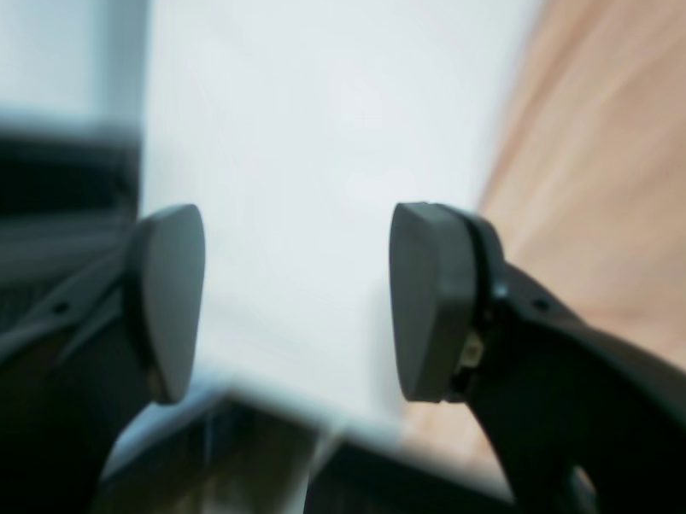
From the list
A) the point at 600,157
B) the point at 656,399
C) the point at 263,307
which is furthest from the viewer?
the point at 263,307

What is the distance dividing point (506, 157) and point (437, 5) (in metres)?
0.08

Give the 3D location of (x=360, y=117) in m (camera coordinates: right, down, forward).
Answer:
(0.009, -0.075, 0.253)

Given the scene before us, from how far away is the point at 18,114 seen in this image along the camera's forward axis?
43.7 centimetres

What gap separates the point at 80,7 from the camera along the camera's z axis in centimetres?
44.4

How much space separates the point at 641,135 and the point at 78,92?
507 millimetres

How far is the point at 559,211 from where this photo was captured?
22.0 cm

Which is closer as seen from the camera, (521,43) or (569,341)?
(569,341)

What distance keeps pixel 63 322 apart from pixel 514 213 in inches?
8.01

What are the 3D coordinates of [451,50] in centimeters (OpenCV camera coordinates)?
(5.1, -9.9, 22.8)

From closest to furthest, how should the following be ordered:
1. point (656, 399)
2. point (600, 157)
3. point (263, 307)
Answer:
point (656, 399), point (600, 157), point (263, 307)

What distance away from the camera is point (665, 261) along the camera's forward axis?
20.6cm

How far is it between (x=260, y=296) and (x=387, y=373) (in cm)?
9.3

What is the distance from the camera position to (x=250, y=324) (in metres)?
0.30

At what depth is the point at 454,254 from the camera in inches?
3.44

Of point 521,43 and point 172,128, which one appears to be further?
point 172,128

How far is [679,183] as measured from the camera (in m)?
0.20

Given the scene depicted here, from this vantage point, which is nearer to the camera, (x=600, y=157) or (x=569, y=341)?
(x=569, y=341)

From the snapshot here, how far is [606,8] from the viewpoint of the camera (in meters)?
0.20

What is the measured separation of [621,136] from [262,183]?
0.18 meters

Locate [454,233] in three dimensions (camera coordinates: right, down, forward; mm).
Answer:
(21, -4, 90)

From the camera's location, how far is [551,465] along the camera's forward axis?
7.6 cm

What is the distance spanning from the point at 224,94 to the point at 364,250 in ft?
0.44
